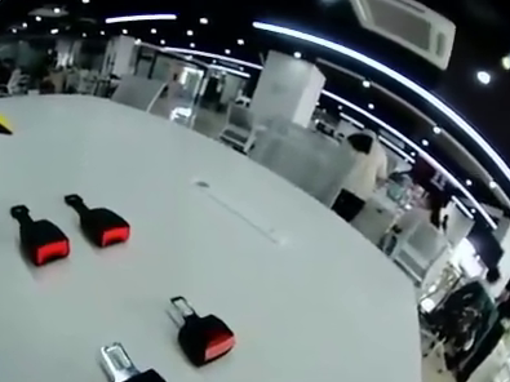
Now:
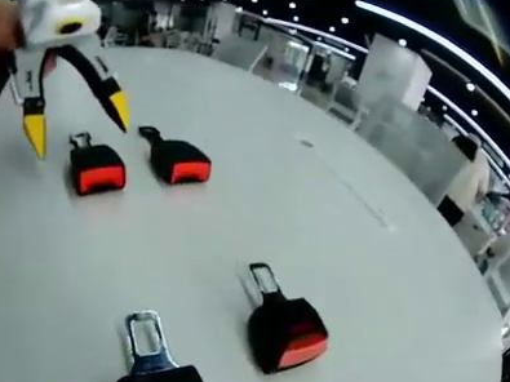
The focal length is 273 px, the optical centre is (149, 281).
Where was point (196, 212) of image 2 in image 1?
[125, 266]
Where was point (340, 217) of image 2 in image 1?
[234, 245]
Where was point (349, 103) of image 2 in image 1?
[243, 123]
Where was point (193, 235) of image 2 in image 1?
[126, 285]
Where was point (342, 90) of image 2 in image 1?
[236, 111]
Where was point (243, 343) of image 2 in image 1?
[177, 351]
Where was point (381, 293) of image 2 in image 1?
[275, 296]
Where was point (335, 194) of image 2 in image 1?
[229, 226]
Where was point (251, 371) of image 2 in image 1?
[187, 367]
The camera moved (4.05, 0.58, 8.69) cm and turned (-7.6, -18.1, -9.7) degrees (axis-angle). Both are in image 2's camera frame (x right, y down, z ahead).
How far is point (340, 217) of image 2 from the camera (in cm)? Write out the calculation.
In image 1: (234, 245)
Lens distortion: too large to triangulate
Estimated depth ≈ 29.6 cm
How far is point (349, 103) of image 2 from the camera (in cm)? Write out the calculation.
In image 1: (243, 123)
Lens distortion: too large to triangulate
Estimated depth ≈ 192.0 cm
